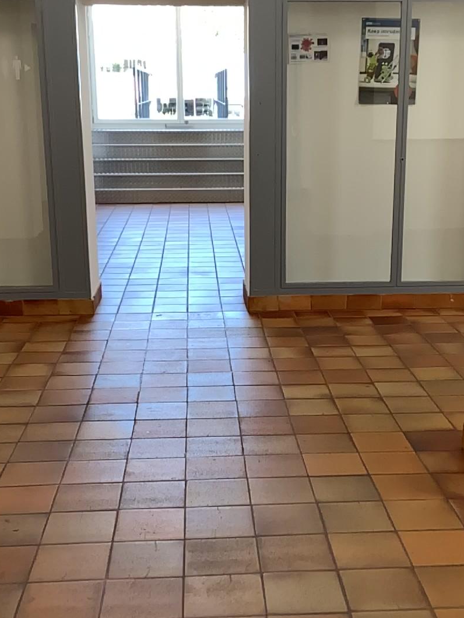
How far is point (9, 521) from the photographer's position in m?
3.39

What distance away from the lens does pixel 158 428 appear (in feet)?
13.9

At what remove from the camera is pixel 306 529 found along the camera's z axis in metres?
3.31

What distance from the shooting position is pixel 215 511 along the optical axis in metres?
3.45

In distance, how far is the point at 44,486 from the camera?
367 centimetres

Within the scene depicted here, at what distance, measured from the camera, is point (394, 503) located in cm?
350

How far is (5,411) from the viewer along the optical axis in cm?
445

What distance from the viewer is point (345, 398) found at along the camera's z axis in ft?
15.2
